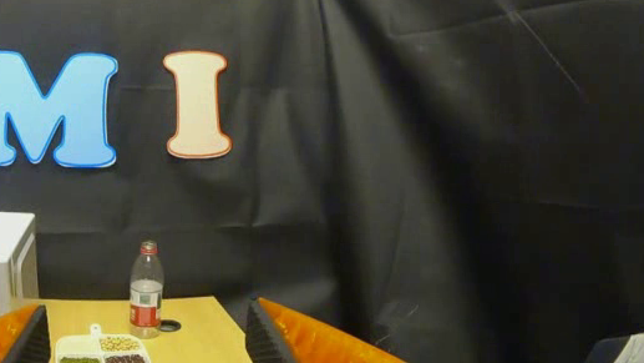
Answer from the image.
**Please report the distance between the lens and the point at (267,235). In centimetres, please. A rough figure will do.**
96 centimetres

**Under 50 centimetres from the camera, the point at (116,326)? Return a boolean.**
false

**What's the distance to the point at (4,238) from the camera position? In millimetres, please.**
433 millimetres

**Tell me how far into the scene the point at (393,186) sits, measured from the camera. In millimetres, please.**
861 millimetres

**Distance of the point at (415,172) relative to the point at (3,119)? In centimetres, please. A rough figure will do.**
89 centimetres

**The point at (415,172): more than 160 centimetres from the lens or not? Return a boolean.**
false

